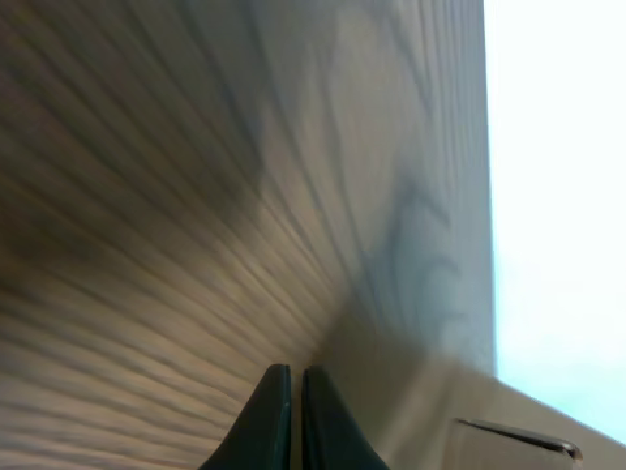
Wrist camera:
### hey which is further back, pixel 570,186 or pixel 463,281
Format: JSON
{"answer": "pixel 463,281"}

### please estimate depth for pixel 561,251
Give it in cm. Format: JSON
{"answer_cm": 39.2}

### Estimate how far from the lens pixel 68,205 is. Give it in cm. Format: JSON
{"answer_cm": 8.7}

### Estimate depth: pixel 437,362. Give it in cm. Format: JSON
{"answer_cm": 41.7}

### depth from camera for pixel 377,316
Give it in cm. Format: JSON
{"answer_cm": 24.9}

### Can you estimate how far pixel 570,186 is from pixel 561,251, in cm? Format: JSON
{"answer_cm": 9.8}

